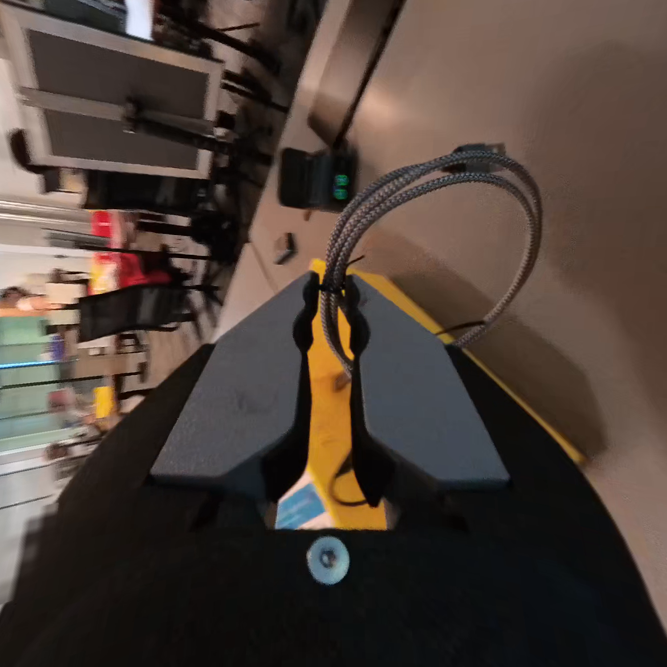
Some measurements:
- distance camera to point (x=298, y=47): 180.9 centimetres
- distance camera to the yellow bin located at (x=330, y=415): 48.7 centimetres
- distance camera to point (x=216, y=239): 271.8 centimetres
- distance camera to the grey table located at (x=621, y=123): 25.0 centimetres
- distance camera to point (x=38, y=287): 458.9 centimetres
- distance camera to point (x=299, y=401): 8.0 centimetres
